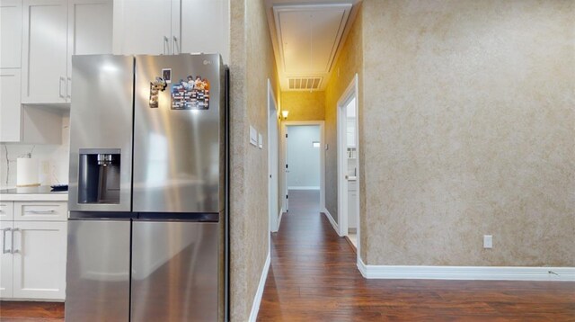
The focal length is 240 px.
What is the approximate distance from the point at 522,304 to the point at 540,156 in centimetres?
146

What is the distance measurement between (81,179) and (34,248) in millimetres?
1176

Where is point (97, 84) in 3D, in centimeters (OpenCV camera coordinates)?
(-116, -47, 149)

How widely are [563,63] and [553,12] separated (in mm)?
543

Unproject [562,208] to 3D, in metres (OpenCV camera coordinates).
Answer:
(2.81, 0.48, 2.48)

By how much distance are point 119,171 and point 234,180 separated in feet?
2.46

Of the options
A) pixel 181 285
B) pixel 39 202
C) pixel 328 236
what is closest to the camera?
pixel 181 285

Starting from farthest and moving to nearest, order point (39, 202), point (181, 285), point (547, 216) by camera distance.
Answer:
point (547, 216) > point (39, 202) > point (181, 285)

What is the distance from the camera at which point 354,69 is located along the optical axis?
2.94 metres

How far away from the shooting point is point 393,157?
2.54 meters

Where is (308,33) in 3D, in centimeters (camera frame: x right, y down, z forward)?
(28, -167, 320)

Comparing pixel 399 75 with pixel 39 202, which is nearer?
pixel 39 202

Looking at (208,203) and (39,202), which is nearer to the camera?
(208,203)

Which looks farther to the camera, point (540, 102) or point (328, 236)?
point (328, 236)

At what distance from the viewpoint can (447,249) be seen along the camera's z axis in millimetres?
2514

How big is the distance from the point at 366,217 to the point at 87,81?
100 inches

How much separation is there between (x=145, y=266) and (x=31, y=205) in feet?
4.77

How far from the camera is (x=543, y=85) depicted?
8.27ft

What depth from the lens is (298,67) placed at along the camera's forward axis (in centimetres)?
428

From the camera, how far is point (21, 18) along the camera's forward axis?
225 centimetres

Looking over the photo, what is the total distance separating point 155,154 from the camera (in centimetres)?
146

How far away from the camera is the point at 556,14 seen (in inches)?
99.3

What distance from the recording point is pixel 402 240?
2523 mm
